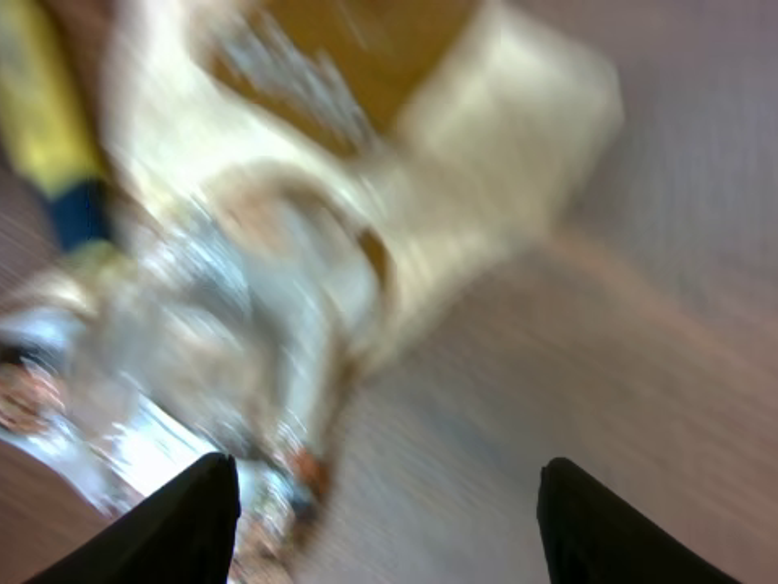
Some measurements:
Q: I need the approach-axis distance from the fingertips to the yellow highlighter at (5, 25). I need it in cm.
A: approx. 14.3 centimetres
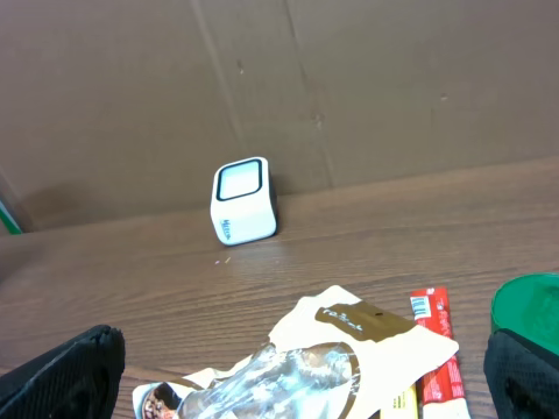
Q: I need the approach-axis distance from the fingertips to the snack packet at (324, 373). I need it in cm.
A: approx. 13.4 centimetres
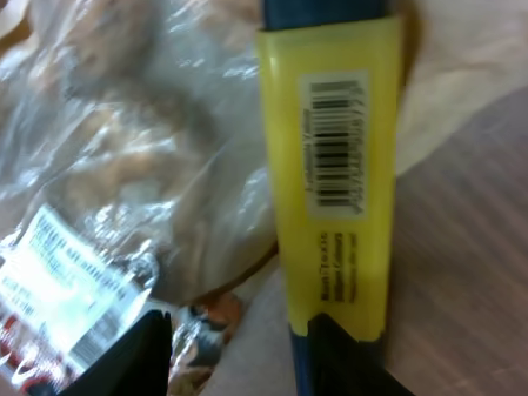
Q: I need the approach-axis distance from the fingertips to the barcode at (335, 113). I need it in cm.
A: approx. 0.6 centimetres
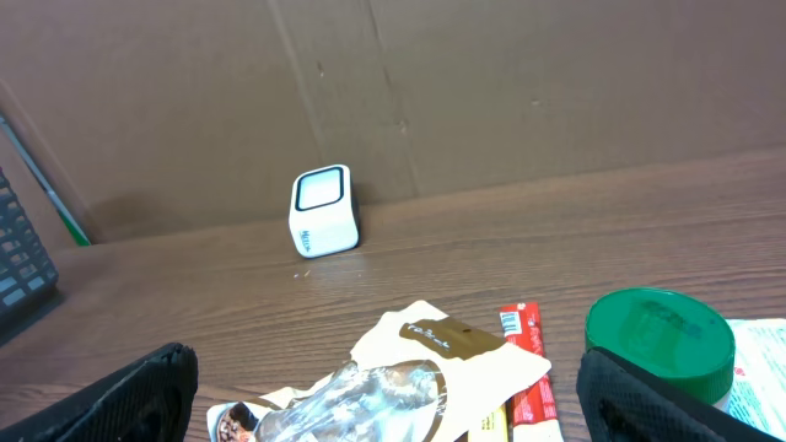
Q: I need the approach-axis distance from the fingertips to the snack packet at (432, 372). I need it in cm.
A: approx. 14.3 centimetres
